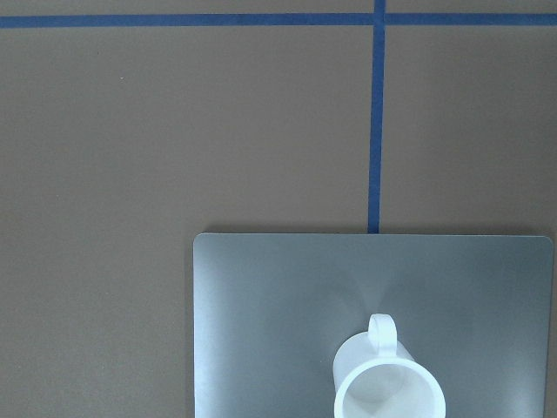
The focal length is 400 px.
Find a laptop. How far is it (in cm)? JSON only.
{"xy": [278, 314], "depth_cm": 35.3}
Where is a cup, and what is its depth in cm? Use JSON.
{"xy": [388, 383], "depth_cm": 33.8}
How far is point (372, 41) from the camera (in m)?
0.343
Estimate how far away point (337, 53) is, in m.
0.345
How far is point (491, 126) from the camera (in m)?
0.344
